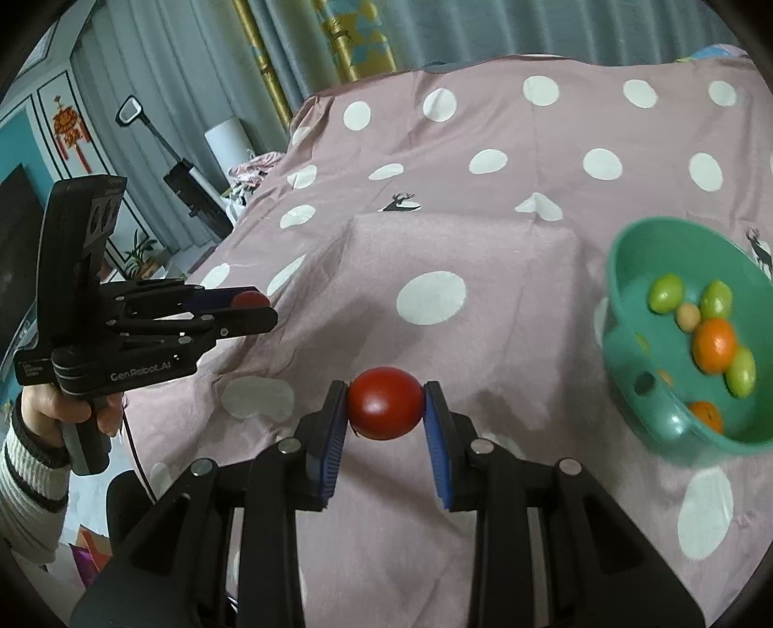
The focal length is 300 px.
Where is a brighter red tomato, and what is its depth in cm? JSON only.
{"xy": [385, 404], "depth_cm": 10.4}
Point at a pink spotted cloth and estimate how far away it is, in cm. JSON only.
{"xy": [506, 173], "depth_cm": 40.2}
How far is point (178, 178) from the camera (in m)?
1.018
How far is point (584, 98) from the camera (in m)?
0.326
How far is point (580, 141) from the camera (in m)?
0.354
